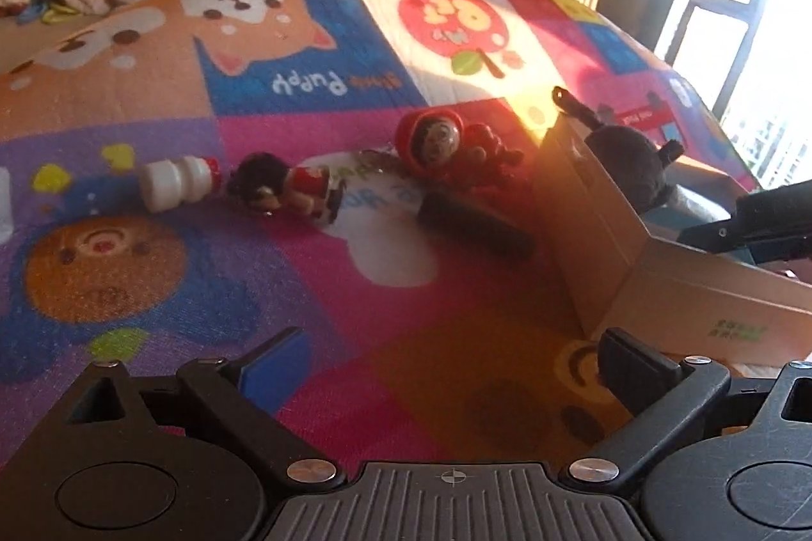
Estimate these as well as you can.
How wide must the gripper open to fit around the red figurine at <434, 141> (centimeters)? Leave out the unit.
4.6
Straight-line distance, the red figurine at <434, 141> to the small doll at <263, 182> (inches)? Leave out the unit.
5.1
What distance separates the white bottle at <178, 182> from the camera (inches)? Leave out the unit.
8.7
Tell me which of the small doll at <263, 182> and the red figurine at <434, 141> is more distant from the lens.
red figurine
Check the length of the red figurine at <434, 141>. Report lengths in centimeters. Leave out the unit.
9.4
